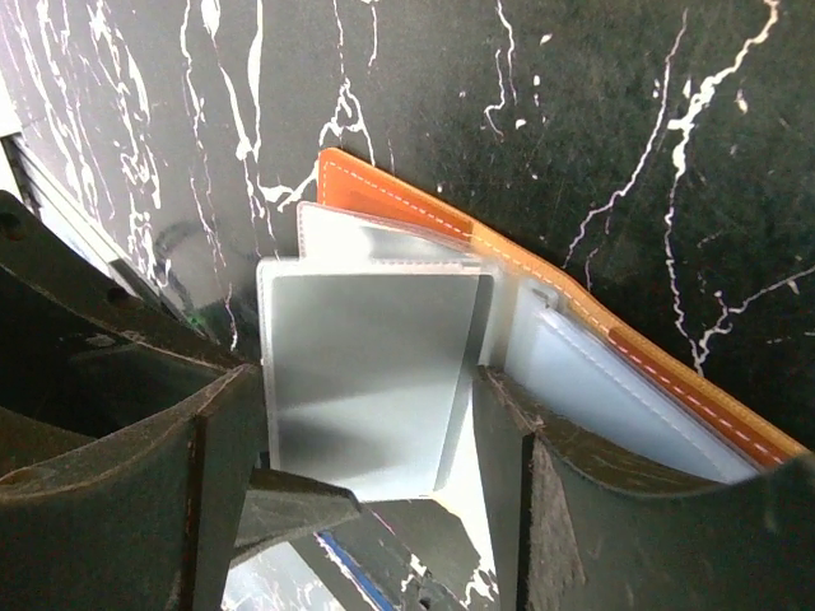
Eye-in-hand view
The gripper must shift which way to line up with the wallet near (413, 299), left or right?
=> right
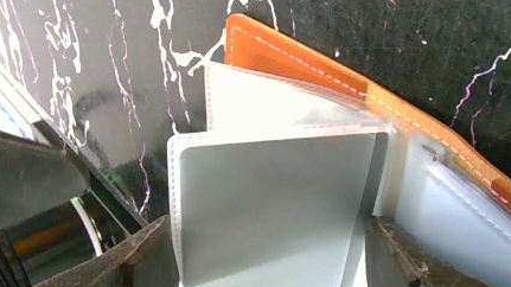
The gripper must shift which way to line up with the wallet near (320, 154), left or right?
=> right
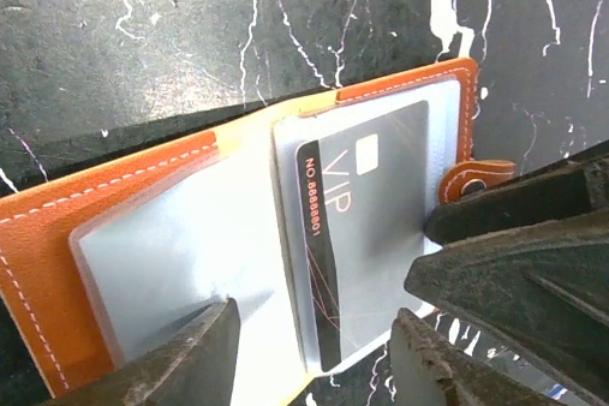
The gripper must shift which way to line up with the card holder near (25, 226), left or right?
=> left
